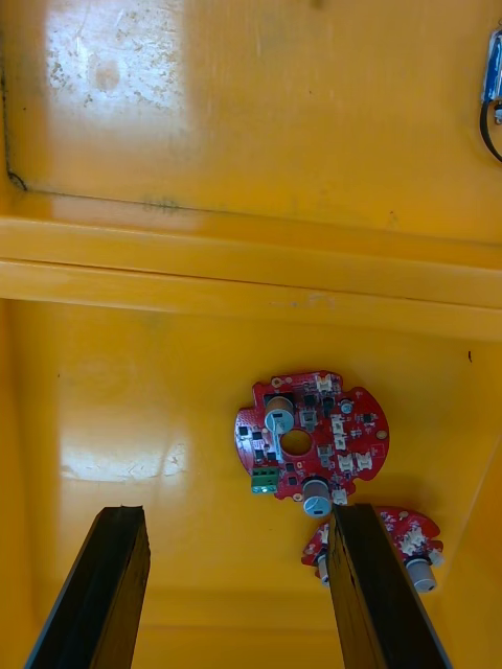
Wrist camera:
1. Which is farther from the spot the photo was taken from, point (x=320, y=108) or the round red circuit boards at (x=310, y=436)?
round red circuit boards at (x=310, y=436)
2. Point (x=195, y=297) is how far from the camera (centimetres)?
15.6
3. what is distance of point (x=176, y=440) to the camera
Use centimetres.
25.5
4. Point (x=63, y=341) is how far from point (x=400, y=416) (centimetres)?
20.6
